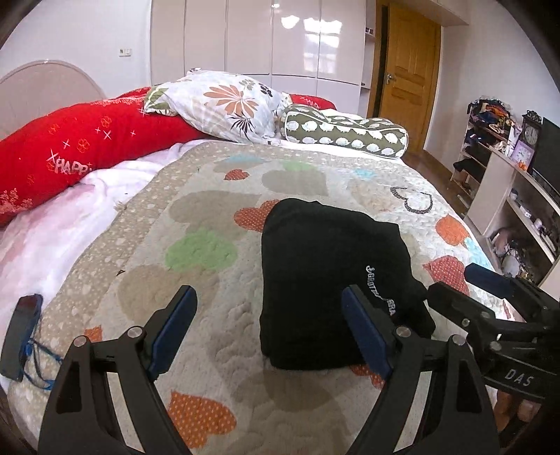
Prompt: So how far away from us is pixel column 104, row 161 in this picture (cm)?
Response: roughly 44.9 cm

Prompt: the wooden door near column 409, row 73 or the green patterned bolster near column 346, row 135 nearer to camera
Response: the green patterned bolster

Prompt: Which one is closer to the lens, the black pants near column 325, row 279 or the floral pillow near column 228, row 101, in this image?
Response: the black pants

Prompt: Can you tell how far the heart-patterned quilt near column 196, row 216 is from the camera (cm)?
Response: roughly 32.0 cm

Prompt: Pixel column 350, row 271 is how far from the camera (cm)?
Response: roughly 20.0 cm

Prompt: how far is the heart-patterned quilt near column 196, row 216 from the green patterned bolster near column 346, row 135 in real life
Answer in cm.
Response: roughly 48.4 cm

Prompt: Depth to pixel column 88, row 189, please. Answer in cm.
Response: roughly 41.5 cm

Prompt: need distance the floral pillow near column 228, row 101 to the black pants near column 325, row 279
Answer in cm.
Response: roughly 58.1 cm

